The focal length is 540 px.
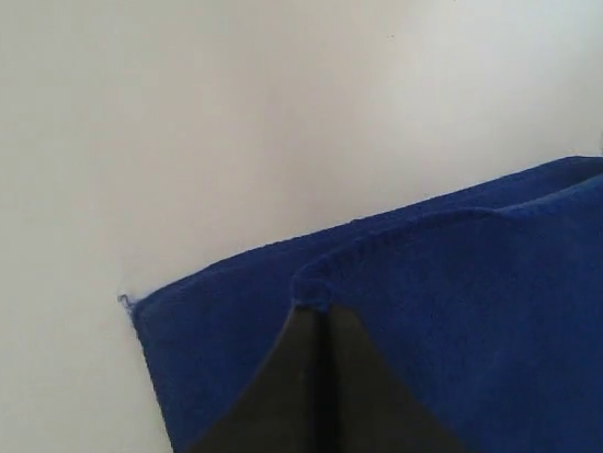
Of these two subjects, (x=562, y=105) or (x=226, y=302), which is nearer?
(x=226, y=302)

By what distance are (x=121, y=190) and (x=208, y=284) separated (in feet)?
0.217

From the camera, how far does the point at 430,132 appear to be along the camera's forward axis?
0.320 metres

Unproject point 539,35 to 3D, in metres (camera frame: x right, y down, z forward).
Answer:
(0.169, -0.135, 0.375)

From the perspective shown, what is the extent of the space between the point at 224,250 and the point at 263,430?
19.6cm

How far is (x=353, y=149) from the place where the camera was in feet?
0.997

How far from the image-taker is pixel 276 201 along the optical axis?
0.283 metres

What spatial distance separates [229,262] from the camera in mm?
258

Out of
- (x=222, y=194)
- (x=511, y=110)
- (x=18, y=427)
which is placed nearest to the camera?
(x=18, y=427)

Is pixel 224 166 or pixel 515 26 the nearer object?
pixel 224 166

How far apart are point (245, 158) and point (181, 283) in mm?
77

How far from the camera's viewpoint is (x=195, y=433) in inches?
8.85

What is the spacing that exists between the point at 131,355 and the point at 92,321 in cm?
2.2

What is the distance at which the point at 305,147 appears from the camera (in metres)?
0.298

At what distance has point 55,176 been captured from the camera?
26.5 cm

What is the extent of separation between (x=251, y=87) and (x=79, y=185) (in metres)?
0.108

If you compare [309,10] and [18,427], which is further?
[309,10]

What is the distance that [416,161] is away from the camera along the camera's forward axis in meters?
0.309

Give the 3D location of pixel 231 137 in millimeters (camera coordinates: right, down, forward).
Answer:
(-38, -48, 292)

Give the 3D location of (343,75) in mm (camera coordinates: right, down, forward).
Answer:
(26, -92, 325)

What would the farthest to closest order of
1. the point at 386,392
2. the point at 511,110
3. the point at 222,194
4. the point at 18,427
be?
the point at 511,110, the point at 222,194, the point at 18,427, the point at 386,392

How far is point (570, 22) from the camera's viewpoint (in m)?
0.388

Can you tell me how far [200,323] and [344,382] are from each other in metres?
0.166
